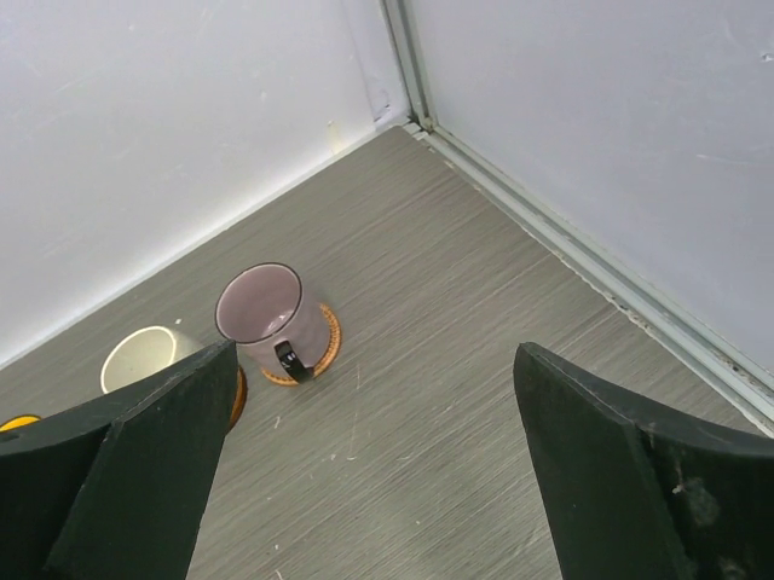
How far do I need to slide sideways to line up with the cork coaster at 334,344 (millimetres)? A rough figure will do. Digits only. Count right as positive. -46
How much more must the gripper move forward for its fingers to be level with the cork coaster at 334,344 (millimetres)? A rough figure will do. Digits only. 197
